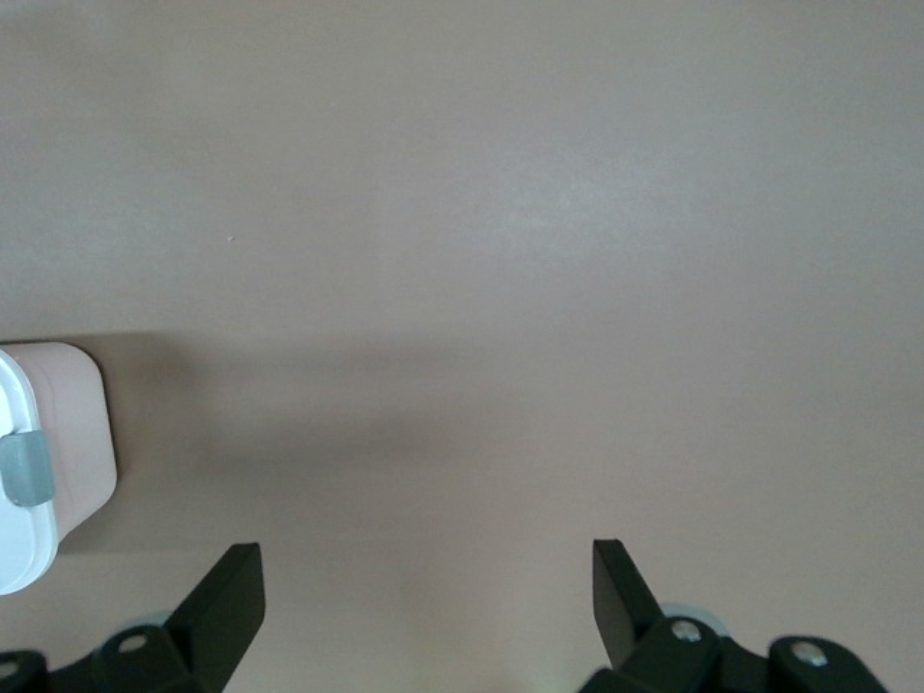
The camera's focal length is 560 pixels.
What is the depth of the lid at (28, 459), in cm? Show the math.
Actual size ≈ 18.3 cm
Opposite edges: (28, 384), (28, 585)
Size in the image = 585 - 384 = 201 px
Depth = focal length · actual size / size in the image = 560 · 18.3 / 201 = 51.0 cm
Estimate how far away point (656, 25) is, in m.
0.554
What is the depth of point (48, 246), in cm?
60.4
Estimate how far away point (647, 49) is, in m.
0.558
